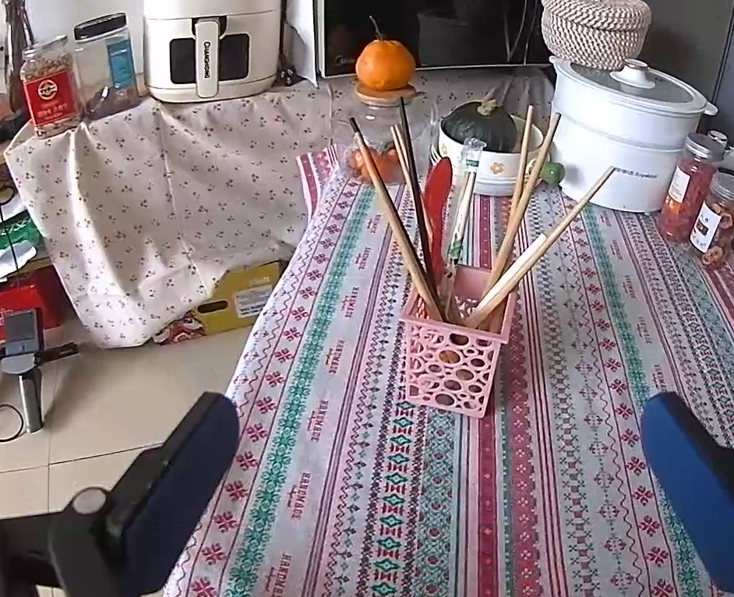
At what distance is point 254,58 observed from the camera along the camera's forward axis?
2.251ft

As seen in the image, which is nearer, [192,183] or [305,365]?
[305,365]

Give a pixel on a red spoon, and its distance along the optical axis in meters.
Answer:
(434,208), 0.358 meters

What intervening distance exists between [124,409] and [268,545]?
585mm

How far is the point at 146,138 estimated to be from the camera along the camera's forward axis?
684 millimetres

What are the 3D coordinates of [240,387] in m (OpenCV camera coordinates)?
(-0.113, 0.079, 0.410)

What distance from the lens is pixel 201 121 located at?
0.703 meters

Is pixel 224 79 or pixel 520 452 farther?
pixel 224 79

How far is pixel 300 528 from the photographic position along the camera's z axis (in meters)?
0.315

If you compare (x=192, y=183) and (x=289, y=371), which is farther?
(x=192, y=183)

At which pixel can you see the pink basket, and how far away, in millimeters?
(457, 352), 343 millimeters

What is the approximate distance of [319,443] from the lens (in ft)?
1.222

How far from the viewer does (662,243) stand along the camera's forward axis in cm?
55.8

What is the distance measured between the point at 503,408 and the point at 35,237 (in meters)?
0.791

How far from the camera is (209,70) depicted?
2.018ft

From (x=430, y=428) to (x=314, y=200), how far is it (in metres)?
0.505

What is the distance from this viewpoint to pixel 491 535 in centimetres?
30.5

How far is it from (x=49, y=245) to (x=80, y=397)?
0.910ft

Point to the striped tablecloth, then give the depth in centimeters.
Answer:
[538,551], 29.0 centimeters

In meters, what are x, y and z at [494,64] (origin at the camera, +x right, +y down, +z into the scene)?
(0.217, -0.414, 0.755)
